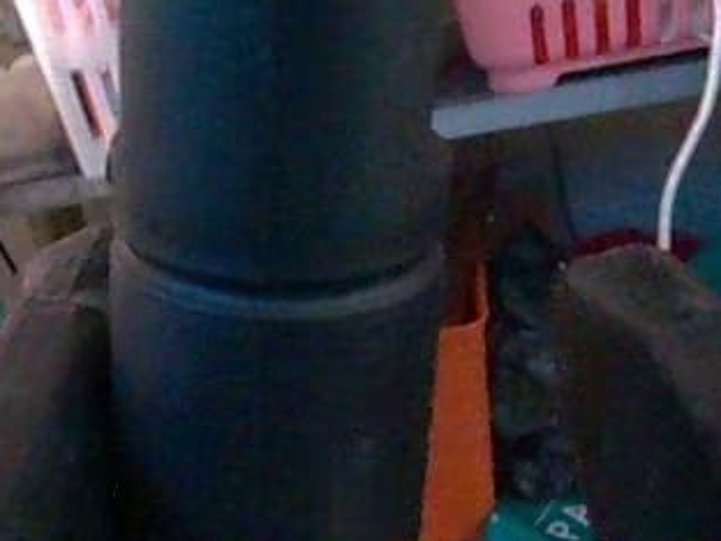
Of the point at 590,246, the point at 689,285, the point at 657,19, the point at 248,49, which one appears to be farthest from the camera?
the point at 590,246

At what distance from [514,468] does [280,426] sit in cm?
73.7

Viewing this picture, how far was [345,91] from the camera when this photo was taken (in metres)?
0.062

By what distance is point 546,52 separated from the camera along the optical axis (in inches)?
25.15

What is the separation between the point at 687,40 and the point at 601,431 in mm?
608

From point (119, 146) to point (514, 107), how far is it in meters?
0.608

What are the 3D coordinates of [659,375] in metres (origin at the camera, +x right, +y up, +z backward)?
(0.023, -0.008, -0.075)

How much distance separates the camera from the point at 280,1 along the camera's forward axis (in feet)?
0.194

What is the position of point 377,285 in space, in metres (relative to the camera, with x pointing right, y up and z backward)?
(0.001, -0.001, -0.068)

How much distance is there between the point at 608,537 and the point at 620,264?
0.082 feet

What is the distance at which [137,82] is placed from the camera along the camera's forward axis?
2.54 inches

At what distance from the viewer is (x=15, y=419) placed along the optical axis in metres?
0.066

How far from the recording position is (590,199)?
1042 millimetres

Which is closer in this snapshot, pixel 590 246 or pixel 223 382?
pixel 223 382

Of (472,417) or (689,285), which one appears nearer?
(689,285)

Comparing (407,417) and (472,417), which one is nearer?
(407,417)

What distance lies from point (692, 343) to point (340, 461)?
29mm

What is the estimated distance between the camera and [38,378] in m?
0.069

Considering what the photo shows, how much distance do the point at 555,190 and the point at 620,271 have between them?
972 millimetres

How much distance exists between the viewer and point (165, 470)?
0.071 meters

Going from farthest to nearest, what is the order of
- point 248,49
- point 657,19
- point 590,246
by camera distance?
point 590,246, point 657,19, point 248,49

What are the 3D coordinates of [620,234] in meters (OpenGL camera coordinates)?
(0.281, 0.041, -1.039)

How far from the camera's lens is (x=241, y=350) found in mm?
66
